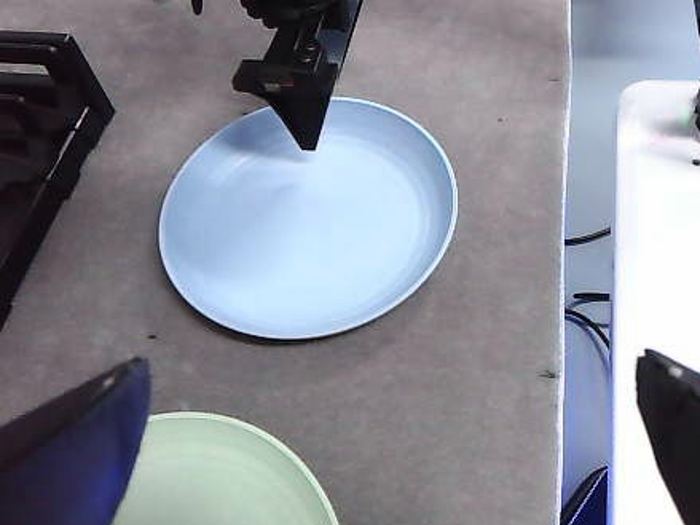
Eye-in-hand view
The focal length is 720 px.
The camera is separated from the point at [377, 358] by 44 cm.
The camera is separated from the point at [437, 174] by 50 cm.
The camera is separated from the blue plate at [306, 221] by 51 cm.
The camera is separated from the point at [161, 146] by 57 cm.
